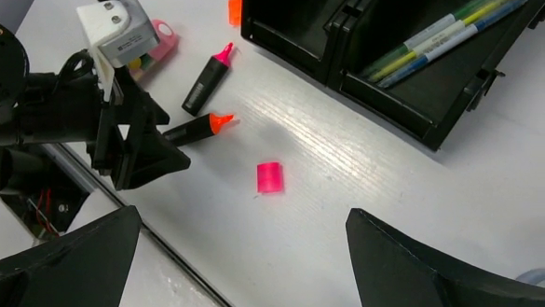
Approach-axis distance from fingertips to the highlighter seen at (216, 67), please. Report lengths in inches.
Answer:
The highlighter seen at (216, 67): 11.5in.
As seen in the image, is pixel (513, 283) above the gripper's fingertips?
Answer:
No.
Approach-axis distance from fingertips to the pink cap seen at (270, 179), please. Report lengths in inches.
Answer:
The pink cap seen at (270, 179): 6.4in.
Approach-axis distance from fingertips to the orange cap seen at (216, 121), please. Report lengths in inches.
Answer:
The orange cap seen at (216, 121): 9.3in.
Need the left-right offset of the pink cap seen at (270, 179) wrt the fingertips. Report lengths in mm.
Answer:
For the pink cap seen at (270, 179): 21mm right.
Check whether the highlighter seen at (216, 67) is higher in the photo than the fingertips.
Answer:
Yes.
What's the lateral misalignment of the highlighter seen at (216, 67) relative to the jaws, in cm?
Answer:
Probably 4.2cm left.
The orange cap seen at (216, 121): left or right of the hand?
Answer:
Going by the photo, left.
